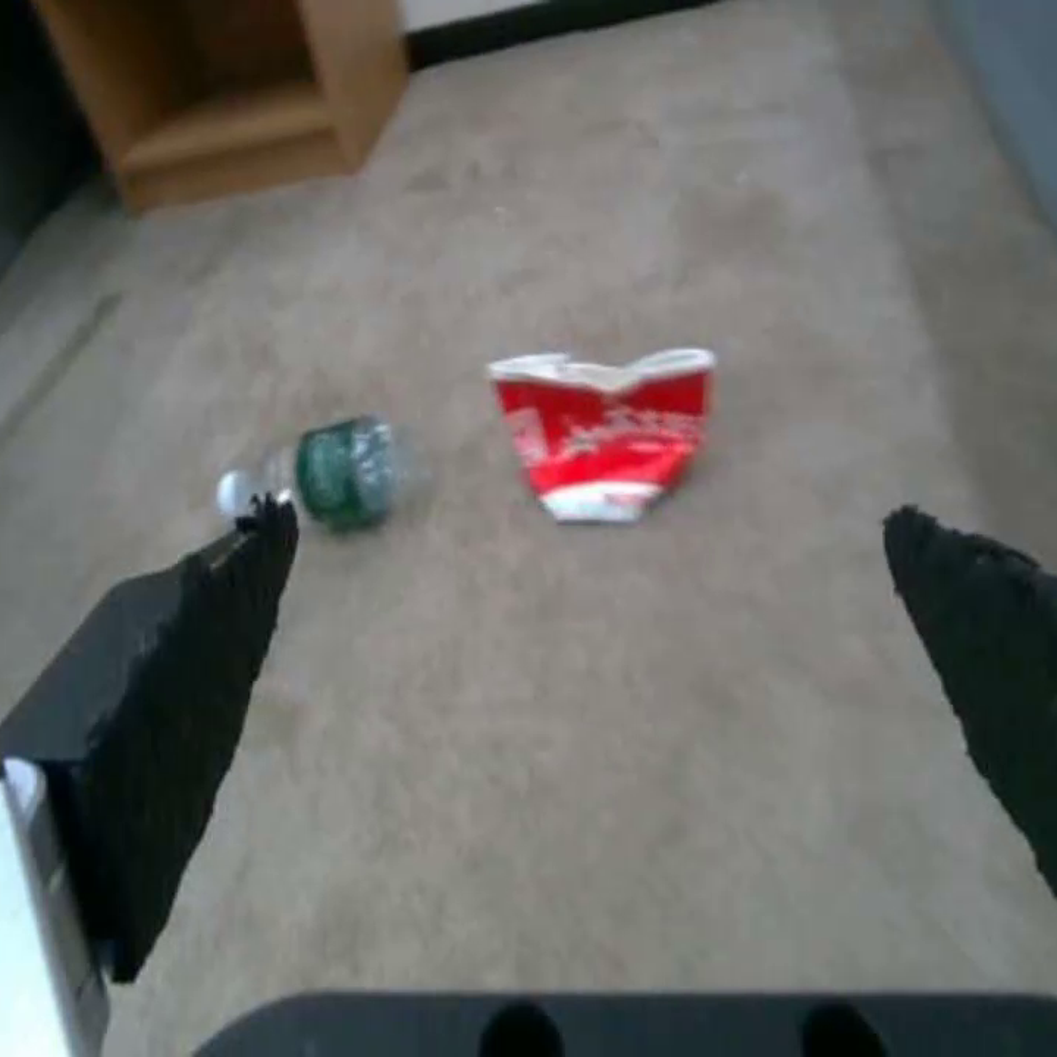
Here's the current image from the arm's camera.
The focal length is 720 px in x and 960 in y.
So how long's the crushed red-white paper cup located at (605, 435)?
145mm

